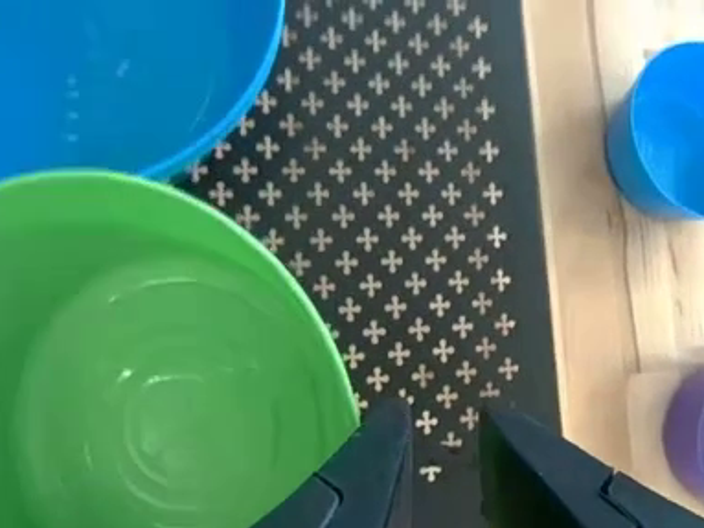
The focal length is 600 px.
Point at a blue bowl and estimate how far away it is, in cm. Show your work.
Position in the image: (693, 127)
Edges: (696, 43), (696, 216)
Size in pixels = 216 - 43 = 173 px
Real size: about 11.2 cm
Distance from the camera = focal length * real size / size in pixels = 600 * 11.2 / 173 = 38.8 cm
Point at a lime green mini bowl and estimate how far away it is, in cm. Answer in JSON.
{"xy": [85, 396], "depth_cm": 15.8}
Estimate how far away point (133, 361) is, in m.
0.160
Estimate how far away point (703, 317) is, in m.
0.422
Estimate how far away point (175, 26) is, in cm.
18.4
